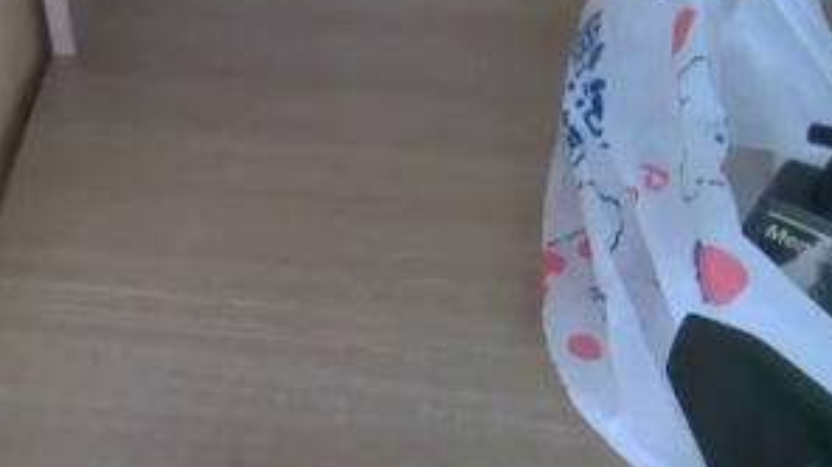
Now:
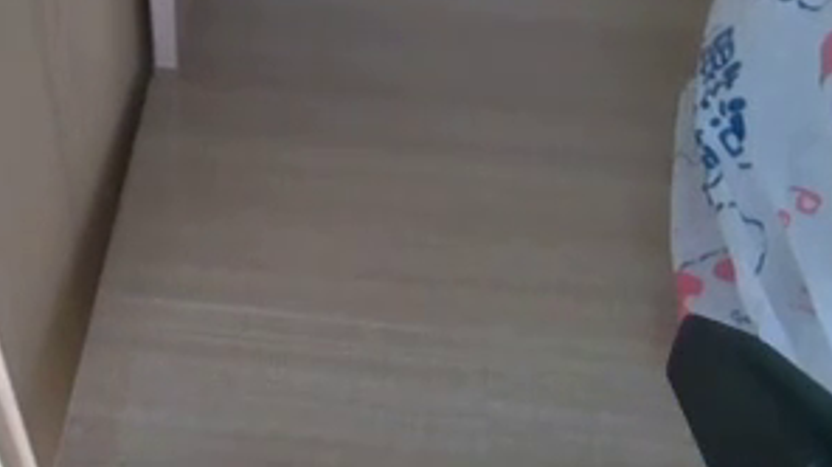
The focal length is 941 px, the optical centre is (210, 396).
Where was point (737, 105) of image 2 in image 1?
[598, 85]
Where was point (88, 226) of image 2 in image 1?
out of view
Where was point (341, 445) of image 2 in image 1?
[204, 421]
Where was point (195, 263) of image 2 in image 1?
[76, 244]
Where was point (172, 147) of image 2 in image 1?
[64, 133]
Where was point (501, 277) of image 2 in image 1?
[378, 257]
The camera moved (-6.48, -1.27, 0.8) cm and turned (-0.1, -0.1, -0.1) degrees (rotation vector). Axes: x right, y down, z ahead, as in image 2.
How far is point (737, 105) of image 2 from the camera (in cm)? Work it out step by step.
Match in image 1: (598, 85)
Lens distortion: small
Without the rotation = (598, 85) rotated by (0.1, 0.1, 0.1) degrees = (601, 84)
Disparity in x = 601 - 737 = -136 px
Pixels from centre = 601 - 210 = 391 px
Depth = (focal length * move right - pixels from centre * move ahead) / disparity = (941 * (-6.48) - 391 * 0.8) / (-136) = (-6097.68 - 312.8) / (-136) = -6410.48 / (-136) = 47.1 cm
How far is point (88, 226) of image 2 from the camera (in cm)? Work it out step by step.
Match in image 1: out of view, so can't triangulate
Depth by eye: about 53.4 cm
